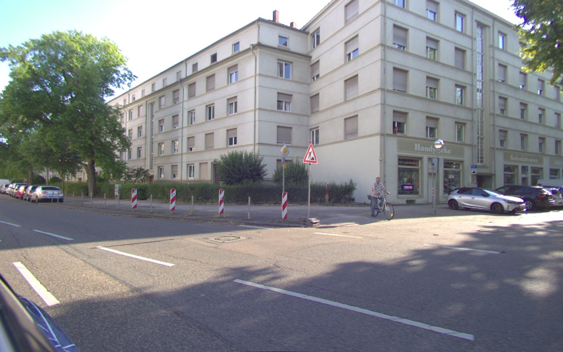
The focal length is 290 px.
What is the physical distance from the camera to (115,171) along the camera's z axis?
31438 millimetres

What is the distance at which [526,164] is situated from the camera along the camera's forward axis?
28707mm

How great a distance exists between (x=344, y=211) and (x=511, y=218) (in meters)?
7.75

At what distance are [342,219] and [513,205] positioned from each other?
11.0 metres

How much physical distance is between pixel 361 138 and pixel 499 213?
9.27 m

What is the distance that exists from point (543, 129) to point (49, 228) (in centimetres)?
4164

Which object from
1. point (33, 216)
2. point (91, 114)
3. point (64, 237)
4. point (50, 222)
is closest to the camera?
point (64, 237)

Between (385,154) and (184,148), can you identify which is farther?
(184,148)

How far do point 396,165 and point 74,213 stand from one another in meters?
20.2

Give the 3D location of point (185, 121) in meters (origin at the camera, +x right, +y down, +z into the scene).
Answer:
(-10.71, -6.05, 34.15)

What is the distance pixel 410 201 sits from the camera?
70.4 feet

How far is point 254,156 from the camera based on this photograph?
72.3ft

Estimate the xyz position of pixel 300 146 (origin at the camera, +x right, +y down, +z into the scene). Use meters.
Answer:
(2.18, -2.64, 27.54)

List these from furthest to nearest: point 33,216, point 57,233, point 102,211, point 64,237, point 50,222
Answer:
point 102,211, point 33,216, point 50,222, point 57,233, point 64,237

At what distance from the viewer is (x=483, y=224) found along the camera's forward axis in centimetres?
1079

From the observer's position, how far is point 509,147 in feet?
90.0

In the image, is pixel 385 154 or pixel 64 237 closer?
pixel 64 237

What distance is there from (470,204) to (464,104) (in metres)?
10.9

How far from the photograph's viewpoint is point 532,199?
18975 mm

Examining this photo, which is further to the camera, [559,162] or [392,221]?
[559,162]

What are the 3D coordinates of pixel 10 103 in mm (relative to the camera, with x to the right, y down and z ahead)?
(-22902, -5985, 25101)

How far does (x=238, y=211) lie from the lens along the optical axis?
623 inches

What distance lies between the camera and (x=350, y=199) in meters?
19.1
